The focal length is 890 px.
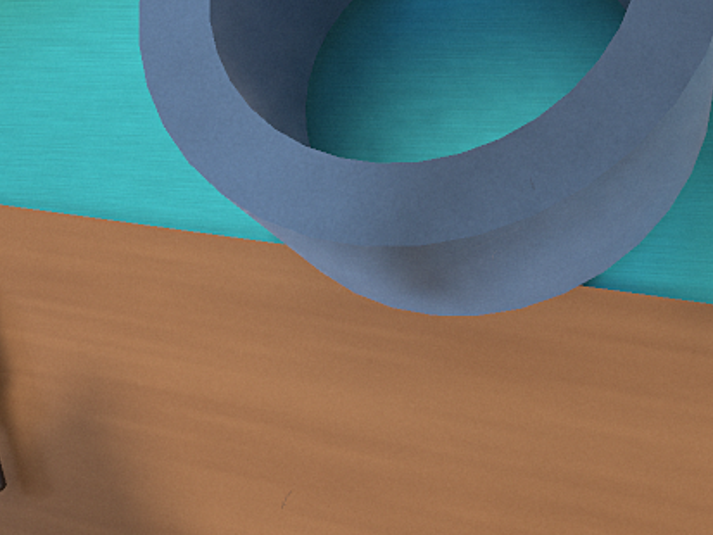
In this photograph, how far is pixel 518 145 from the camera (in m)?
0.134

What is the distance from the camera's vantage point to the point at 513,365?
173mm

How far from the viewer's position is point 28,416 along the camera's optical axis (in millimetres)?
204

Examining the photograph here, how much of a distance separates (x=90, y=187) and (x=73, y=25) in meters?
0.047

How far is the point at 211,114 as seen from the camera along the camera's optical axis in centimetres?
15.3

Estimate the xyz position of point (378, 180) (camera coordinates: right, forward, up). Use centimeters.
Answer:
(0.4, 14.0, 1.4)

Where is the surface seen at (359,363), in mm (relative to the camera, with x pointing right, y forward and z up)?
(1, 183, -20)

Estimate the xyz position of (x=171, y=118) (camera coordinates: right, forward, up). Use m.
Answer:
(-0.032, 0.155, 0.026)

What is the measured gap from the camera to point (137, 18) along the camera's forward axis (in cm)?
22.9

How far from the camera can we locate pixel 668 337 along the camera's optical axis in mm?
165

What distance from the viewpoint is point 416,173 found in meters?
0.138

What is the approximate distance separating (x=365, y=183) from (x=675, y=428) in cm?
7.5

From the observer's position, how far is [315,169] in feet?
0.471

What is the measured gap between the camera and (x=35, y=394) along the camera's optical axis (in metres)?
0.205

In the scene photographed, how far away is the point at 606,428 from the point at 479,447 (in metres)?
0.025
